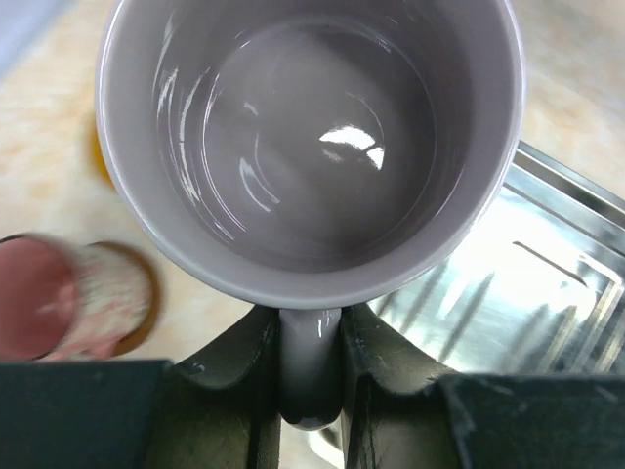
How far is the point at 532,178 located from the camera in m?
0.414

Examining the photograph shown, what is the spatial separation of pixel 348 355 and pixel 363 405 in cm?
1.4

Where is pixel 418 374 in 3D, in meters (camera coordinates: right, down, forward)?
(0.018, 0.023, 0.071)

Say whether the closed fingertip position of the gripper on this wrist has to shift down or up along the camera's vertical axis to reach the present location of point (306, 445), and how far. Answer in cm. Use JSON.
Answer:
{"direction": "down", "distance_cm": 17.3}

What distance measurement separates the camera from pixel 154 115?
0.370 ft

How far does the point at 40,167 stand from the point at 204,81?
38.7cm

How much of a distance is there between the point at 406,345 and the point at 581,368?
15.38 inches

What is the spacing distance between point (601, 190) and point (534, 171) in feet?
0.220

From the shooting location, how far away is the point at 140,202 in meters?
0.093

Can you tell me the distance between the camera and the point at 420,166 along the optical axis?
13.2 cm

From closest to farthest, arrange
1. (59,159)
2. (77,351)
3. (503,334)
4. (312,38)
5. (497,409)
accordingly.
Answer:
1. (497,409)
2. (312,38)
3. (77,351)
4. (503,334)
5. (59,159)

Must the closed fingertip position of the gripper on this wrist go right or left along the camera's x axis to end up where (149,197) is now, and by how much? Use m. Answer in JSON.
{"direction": "left", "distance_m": 0.038}

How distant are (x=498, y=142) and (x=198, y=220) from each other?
0.078 metres

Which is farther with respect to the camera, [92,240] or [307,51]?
[92,240]

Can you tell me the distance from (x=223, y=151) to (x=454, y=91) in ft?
0.238

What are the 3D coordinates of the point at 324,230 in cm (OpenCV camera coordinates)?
(0.4, -0.1, 13.8)

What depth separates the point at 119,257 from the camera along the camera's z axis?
0.372 m

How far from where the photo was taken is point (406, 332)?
396 millimetres

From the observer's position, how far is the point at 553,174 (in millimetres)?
415

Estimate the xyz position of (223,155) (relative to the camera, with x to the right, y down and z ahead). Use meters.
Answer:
(-0.029, -0.026, 0.137)

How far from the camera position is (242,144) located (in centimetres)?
13.8

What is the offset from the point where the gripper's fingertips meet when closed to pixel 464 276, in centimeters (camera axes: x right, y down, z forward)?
(14.5, 2.0, 25.3)

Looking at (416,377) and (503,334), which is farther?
(503,334)

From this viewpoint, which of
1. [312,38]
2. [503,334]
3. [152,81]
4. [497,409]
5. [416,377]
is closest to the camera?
[497,409]

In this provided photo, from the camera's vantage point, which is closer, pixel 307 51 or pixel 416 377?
pixel 416 377

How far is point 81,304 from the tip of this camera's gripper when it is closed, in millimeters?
203

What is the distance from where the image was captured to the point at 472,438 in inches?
1.55
